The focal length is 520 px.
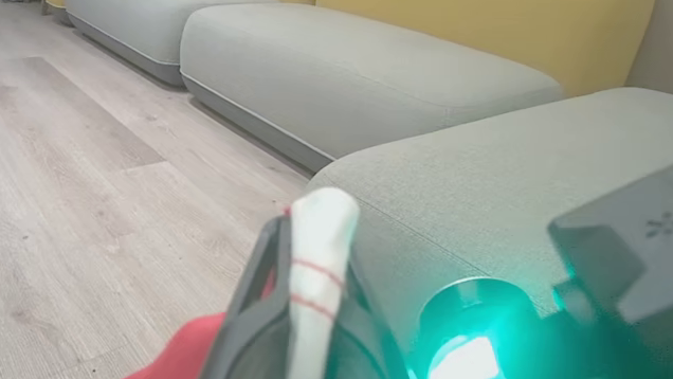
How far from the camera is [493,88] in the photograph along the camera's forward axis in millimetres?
1184

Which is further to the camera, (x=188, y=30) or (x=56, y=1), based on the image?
(x=56, y=1)

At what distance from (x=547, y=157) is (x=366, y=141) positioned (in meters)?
0.531

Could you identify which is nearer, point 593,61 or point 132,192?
point 132,192

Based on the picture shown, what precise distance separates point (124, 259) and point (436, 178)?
27.63 inches

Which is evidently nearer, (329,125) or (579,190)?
(579,190)

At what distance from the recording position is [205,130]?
5.658 ft

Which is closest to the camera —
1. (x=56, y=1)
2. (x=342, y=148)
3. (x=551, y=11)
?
(x=342, y=148)

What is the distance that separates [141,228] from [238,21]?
794mm

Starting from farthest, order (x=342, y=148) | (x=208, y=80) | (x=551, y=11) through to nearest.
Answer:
(x=208, y=80) > (x=551, y=11) > (x=342, y=148)

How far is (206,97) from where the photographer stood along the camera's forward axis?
1814mm

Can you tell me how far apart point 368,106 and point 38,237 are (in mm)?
784

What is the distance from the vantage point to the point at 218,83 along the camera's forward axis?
1700mm

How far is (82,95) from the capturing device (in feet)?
6.236

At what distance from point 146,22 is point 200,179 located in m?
0.946

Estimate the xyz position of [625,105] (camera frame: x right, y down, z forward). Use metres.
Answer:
(0.602, -0.177, 1.084)

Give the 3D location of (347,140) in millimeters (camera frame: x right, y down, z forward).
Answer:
(24, -124, 1276)

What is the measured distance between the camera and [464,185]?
0.662 metres

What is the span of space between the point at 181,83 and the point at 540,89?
4.462 feet

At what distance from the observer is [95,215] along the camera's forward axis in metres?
1.189

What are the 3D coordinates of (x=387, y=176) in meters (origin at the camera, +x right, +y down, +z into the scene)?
(0.067, -0.019, 0.694)

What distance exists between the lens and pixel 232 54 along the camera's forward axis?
1.608 meters

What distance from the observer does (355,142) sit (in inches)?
49.33
